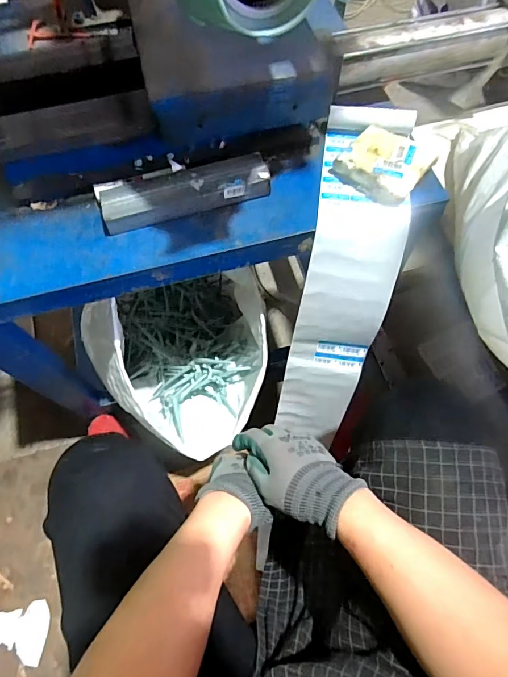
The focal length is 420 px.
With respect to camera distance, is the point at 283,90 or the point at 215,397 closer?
the point at 283,90

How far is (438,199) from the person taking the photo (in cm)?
52.9

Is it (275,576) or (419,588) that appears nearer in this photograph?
(419,588)

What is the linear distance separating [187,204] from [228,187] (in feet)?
0.174

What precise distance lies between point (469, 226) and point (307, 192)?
7.64 inches

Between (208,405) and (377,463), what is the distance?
1.418ft

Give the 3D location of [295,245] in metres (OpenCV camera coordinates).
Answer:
(0.051, -0.116, 0.522)

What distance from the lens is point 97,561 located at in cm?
38.1

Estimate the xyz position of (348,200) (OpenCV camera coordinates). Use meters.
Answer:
(0.117, -0.172, 0.525)

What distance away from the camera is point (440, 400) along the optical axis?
0.893 m

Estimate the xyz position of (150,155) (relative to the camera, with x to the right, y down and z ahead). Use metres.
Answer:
(-0.132, -0.234, 0.538)

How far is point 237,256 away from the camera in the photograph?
51.5cm

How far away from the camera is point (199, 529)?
16.06 inches

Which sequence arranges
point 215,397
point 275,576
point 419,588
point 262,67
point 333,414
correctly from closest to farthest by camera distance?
point 419,588 → point 262,67 → point 275,576 → point 333,414 → point 215,397

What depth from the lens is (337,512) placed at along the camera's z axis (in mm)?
394

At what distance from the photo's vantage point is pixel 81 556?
39.4 centimetres

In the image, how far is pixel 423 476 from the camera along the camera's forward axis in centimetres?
41.5

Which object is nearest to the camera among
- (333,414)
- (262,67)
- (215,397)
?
(262,67)

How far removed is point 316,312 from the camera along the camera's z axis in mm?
566

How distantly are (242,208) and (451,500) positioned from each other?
15.58 inches

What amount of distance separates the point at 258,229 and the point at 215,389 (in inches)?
16.23

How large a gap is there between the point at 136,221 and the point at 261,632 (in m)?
0.508
